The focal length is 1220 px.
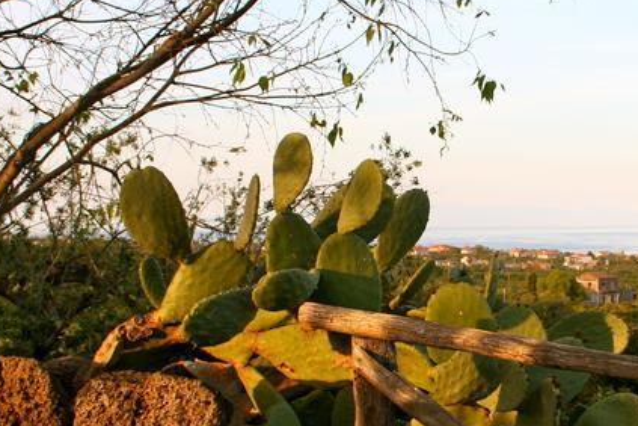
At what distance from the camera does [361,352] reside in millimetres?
3483

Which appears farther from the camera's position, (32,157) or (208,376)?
(32,157)

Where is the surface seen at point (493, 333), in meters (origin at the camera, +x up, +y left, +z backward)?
(-0.32, -0.47, -3.25)

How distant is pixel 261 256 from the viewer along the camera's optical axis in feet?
16.3

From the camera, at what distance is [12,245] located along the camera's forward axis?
7797 mm

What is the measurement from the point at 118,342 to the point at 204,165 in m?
3.66

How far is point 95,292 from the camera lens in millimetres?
7582

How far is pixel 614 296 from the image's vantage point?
9530 millimetres

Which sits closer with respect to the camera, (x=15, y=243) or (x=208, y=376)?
(x=208, y=376)

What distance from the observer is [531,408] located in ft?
11.9

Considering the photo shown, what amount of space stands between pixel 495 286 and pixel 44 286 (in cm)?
390

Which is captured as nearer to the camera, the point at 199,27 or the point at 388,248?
the point at 388,248

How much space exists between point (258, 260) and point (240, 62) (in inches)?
94.3

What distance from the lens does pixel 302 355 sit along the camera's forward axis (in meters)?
3.85

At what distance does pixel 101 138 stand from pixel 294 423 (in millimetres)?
3501

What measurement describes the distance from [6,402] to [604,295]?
6.06 m

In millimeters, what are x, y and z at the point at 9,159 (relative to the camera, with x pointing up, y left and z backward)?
(276, 1613, -6763)

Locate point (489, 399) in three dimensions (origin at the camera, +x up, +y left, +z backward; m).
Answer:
(-0.55, -0.50, -3.57)

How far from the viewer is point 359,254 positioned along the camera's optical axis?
155 inches

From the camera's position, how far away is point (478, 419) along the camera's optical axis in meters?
3.68

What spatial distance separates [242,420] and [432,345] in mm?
847
